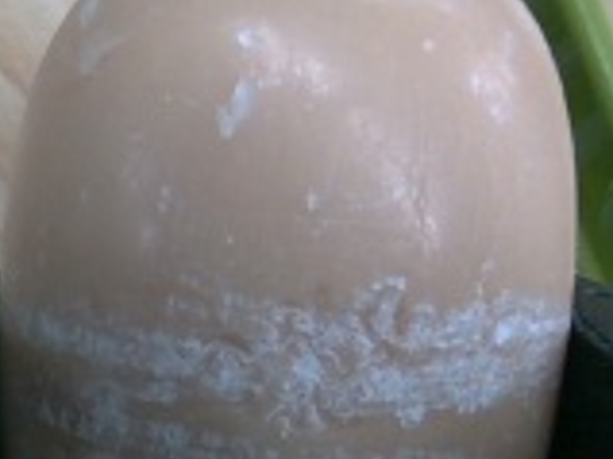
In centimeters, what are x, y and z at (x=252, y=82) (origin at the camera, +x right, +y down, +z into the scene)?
(-0.4, -1.2, 6.8)

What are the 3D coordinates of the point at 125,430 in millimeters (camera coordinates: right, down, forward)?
(-16, 18, 72)

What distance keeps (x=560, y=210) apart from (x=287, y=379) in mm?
30

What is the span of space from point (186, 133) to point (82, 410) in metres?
0.027

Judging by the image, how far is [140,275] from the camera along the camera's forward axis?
0.069 m

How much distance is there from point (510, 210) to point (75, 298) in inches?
1.52

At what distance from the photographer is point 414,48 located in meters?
0.071

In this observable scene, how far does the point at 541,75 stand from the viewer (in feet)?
0.259

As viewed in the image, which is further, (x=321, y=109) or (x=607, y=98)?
(x=607, y=98)

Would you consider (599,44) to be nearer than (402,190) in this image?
No

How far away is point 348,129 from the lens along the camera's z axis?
0.225 ft

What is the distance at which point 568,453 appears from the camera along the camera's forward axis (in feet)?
0.292

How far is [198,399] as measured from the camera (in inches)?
2.78

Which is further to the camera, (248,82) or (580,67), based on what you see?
(580,67)

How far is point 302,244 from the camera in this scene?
6.9cm

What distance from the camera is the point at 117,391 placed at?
0.072 m

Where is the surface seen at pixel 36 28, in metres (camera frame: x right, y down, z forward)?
(-0.052, -0.038, 0.159)

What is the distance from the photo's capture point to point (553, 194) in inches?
3.09

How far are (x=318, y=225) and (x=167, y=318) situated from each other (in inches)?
0.58
